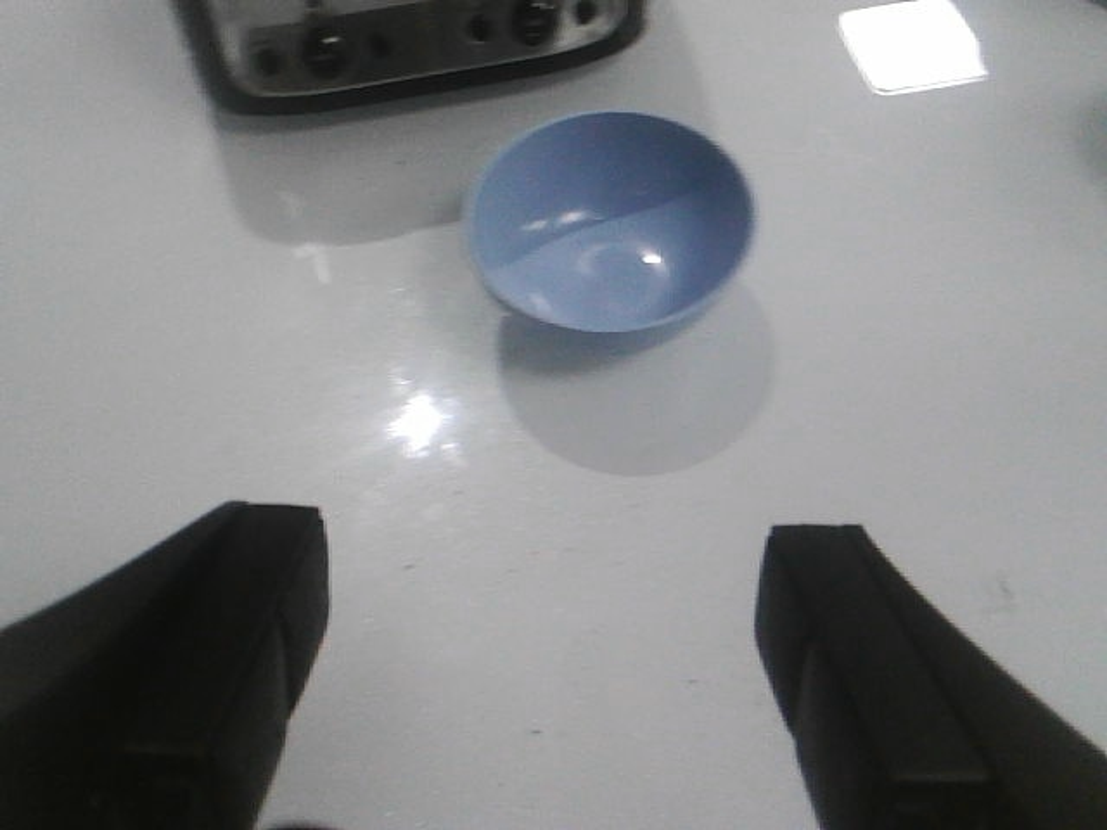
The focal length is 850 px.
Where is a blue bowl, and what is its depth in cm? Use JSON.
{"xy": [609, 223], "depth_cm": 44.8}
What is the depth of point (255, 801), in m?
0.084
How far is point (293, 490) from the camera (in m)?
0.383
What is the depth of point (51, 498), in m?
0.386
